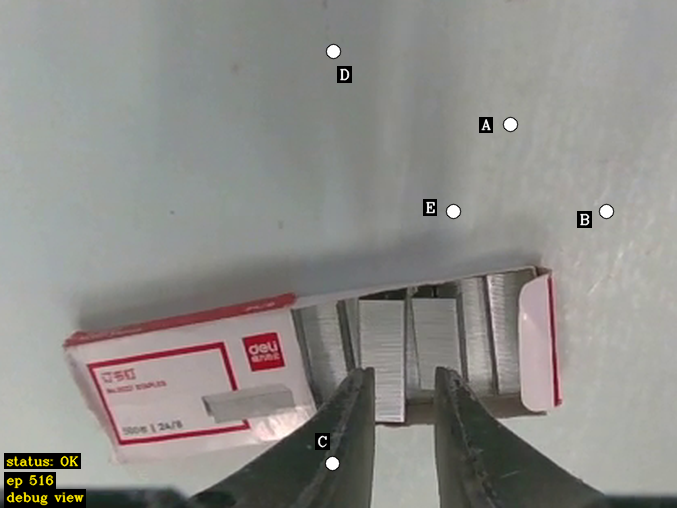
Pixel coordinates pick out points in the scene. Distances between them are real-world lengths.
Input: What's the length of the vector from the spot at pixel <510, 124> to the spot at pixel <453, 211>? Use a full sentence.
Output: The 3D distance between the spot at pixel <510, 124> and the spot at pixel <453, 211> comes to 26 mm.
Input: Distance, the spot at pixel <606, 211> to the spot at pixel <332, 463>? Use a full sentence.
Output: The actual distance between the spot at pixel <606, 211> and the spot at pixel <332, 463> is close to 106 mm.
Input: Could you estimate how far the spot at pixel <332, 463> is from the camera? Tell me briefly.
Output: The spot at pixel <332, 463> sits 87 mm from the camera.
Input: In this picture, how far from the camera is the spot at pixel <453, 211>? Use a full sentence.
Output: The distance between the lens and the spot at pixel <453, 211> is 164 mm.
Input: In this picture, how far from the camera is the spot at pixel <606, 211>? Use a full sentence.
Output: The camera sees the spot at pixel <606, 211> at a depth of 157 mm.
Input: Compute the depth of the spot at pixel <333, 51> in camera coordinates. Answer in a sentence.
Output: The distance from the camera to the spot at pixel <333, 51> comes out to 161 mm.
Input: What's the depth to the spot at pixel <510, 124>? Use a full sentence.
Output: The range from the camera to the spot at pixel <510, 124> is 157 mm.
